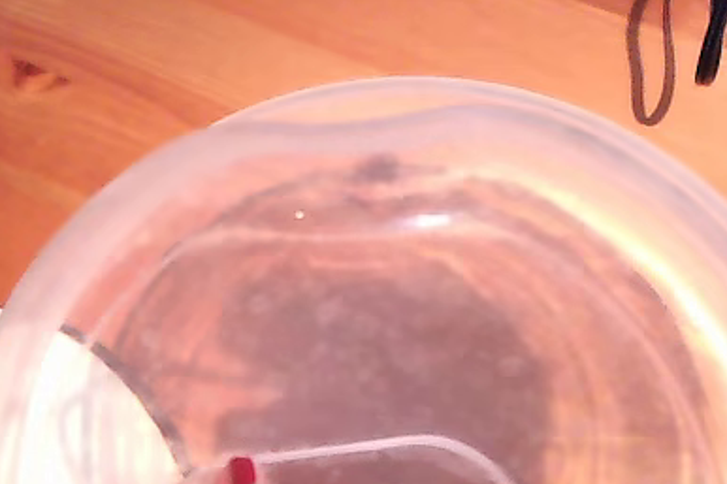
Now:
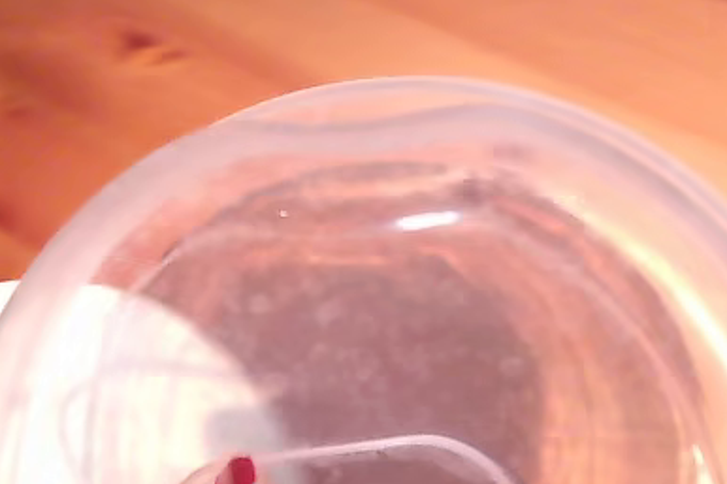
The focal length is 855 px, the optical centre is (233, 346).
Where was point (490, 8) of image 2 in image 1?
[356, 21]
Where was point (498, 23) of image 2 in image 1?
[364, 35]
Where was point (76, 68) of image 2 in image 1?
out of view
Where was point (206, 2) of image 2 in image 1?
[90, 28]
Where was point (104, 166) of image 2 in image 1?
out of view
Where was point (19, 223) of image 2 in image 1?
out of view
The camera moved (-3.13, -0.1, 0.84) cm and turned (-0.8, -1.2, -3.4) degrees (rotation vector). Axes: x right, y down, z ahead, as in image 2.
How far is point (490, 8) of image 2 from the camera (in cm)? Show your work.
In image 1: (356, 21)
Lens distortion: small
Without the rotation = (356, 21) rotated by (0.8, 1.2, 3.4) degrees = (395, 15)
Disparity in x = 395 - 490 = -95 px
Pixels from centre = 395 - 233 = 162 px
Depth = (focal length × move right - pixels from centre × move ahead) / disparity = (855 × (-3.13) - 162 × 0.84) / (-95) = (-2676.15 - 136.08) / (-95) = -2812.23 / (-95) = 29.6 cm
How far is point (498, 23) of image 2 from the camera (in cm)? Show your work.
In image 1: (364, 35)
Lens distortion: small
Without the rotation = (364, 35) rotated by (0.8, 1.2, 3.4) degrees = (402, 29)
Disparity in x = 402 - 498 = -96 px
Pixels from centre = 402 - 233 = 169 px
Depth = (focal length × move right - pixels from centre × move ahead) / disparity = (855 × (-3.13) - 169 × 0.84) / (-96) = (-2676.15 - 141.96) / (-96) = -2818.11 / (-96) = 29.4 cm
